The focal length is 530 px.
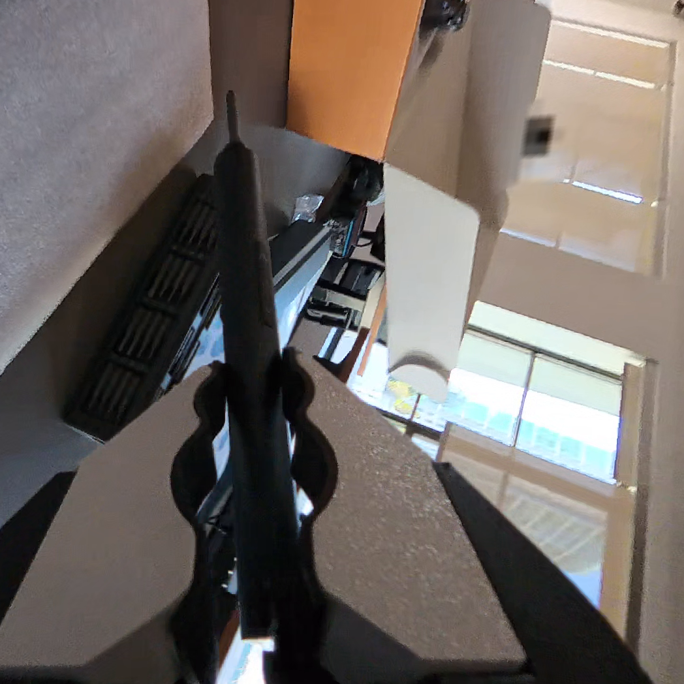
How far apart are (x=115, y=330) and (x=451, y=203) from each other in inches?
11.68

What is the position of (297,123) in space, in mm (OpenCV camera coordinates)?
(-41, -172, 449)

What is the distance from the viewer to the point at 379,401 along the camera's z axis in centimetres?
430.1

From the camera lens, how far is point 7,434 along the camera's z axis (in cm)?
21.3

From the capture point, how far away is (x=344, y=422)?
0.11m

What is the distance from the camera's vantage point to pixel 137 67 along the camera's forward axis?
22.9cm

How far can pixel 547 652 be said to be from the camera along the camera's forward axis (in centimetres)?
6.5

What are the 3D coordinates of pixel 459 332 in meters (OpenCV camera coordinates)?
(0.115, -0.005, 0.574)

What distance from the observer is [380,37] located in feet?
1.25

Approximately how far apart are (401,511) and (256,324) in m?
0.08

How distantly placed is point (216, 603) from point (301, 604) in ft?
4.08

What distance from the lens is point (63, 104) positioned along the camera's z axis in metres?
0.19

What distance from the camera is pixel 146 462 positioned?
9.0 centimetres

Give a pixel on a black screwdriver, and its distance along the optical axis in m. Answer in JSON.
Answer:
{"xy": [245, 312], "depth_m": 0.148}
